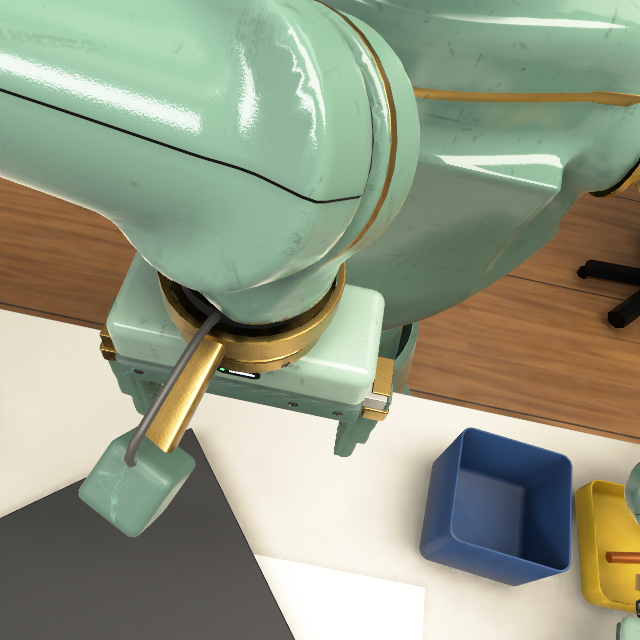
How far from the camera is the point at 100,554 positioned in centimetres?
48.5

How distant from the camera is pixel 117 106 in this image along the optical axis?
5.09 inches

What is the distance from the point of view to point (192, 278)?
5.97 inches

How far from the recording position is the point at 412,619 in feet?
1.646

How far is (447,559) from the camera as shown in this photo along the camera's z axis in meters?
0.506

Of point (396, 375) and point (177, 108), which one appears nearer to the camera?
point (177, 108)

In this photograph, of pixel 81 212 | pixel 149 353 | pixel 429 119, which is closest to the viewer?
pixel 149 353

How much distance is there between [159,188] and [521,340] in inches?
62.88

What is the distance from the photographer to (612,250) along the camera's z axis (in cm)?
183.8

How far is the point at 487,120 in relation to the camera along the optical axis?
39.9 cm

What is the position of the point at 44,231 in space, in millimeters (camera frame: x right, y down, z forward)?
(-776, -249, 1601)

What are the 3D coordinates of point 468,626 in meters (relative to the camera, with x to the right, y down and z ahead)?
(0.132, 0.273, 0.507)

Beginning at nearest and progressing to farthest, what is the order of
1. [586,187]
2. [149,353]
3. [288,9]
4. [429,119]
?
1. [288,9]
2. [149,353]
3. [429,119]
4. [586,187]

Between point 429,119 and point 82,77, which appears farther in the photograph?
point 429,119

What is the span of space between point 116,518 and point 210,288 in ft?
0.265

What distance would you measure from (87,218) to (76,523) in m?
1.323

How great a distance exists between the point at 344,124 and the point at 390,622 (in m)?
0.486

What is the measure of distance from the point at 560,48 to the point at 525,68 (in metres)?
0.022

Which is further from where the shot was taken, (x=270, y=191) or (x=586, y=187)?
(x=586, y=187)

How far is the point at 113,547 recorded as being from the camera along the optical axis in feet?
1.605

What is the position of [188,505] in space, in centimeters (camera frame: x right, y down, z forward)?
(-11.9, 16.8, 51.5)

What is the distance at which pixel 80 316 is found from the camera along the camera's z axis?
1.477 meters
